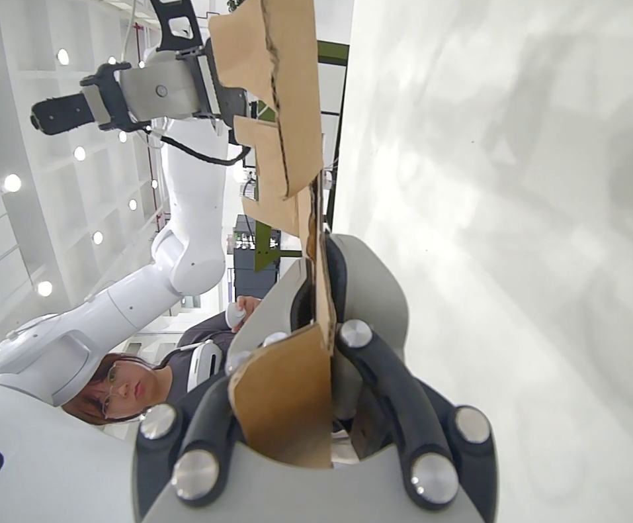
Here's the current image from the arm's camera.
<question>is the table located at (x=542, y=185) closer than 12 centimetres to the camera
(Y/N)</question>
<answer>N</answer>
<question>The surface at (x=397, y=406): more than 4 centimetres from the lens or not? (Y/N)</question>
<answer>Y</answer>
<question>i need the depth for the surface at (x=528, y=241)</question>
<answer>19.4 centimetres</answer>
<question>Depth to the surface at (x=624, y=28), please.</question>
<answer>12.7 centimetres</answer>
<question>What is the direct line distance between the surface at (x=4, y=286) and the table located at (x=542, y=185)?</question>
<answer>576.4 centimetres</answer>
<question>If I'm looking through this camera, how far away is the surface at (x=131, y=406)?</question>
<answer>79.5 centimetres</answer>
